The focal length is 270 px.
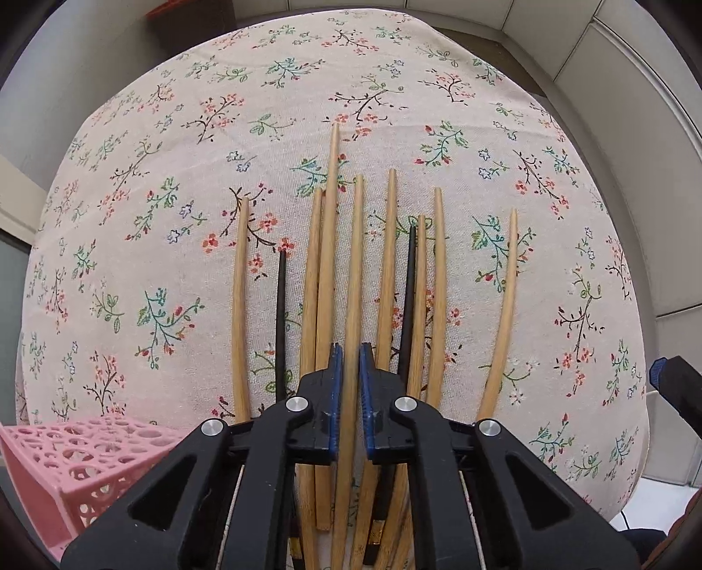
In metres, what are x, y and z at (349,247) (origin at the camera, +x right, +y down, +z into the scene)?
(-0.001, -0.021, 0.139)

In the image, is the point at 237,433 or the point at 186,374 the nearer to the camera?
the point at 237,433

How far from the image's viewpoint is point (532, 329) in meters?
0.130

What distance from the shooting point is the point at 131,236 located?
13.9cm

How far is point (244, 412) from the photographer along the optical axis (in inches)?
4.56

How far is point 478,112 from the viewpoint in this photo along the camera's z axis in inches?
6.66

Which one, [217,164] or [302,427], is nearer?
[302,427]

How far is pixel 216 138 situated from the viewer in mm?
157

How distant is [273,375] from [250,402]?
1.9cm

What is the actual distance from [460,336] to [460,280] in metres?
0.029

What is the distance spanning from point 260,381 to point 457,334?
0.102 metres

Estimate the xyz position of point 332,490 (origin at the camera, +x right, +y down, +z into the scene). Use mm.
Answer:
(-9, 104, 110)

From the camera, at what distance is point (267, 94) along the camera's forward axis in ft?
0.546

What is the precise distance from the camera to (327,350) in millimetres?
124

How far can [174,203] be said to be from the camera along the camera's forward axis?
0.144m

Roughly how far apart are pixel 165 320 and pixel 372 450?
13.1 centimetres

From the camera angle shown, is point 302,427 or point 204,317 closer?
point 302,427

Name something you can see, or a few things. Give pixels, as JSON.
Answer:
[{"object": "pink basket", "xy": [79, 456]}]
